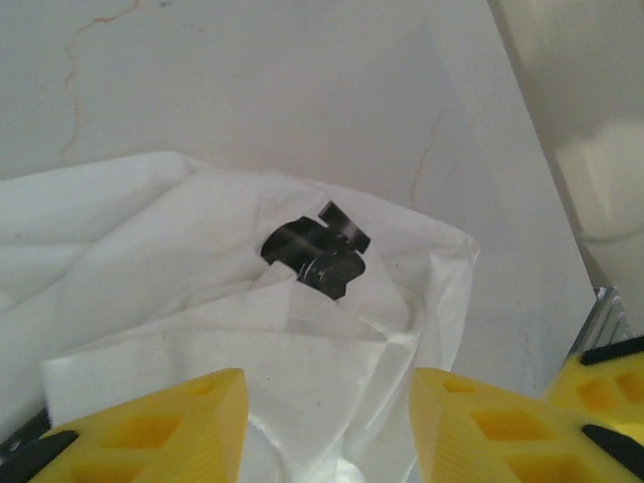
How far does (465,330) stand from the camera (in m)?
0.372

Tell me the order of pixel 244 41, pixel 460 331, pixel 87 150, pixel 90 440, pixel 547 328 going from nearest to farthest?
pixel 90 440 < pixel 87 150 < pixel 244 41 < pixel 460 331 < pixel 547 328

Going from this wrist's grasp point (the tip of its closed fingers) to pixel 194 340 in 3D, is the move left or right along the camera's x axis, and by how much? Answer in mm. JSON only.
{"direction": "left", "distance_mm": 55}

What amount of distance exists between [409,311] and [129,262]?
0.186m

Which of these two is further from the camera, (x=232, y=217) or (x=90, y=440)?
(x=232, y=217)

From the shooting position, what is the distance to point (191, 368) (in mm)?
162

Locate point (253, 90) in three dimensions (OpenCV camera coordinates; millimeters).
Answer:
(-47, -103, 268)

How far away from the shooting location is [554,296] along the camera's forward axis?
0.486m

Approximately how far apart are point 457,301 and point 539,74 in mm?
395

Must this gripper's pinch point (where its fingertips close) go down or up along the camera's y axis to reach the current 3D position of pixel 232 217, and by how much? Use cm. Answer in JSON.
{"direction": "up", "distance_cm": 4.8}

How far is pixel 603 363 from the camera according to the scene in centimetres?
15.2

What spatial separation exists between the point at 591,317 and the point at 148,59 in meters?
0.615

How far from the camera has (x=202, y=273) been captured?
0.217m

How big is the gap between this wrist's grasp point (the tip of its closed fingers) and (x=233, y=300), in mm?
96

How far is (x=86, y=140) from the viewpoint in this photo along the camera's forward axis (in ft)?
0.673

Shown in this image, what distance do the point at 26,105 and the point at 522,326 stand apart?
467mm

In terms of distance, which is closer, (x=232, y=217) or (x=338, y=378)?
(x=338, y=378)

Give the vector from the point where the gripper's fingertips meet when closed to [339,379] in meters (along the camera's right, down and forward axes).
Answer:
(0.006, 0.029, 0.088)

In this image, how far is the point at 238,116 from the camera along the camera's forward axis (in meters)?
0.259

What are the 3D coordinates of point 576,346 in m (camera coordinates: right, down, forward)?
(0.326, 0.136, 0.504)

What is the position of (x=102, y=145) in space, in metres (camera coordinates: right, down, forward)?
(-0.117, -0.051, 0.209)

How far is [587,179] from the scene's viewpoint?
21.91 inches

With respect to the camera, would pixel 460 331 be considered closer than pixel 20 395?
No

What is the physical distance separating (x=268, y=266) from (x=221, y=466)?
0.500 ft

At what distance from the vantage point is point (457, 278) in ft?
1.042

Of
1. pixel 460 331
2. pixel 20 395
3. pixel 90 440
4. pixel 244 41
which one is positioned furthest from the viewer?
pixel 460 331

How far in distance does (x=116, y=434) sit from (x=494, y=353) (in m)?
0.399
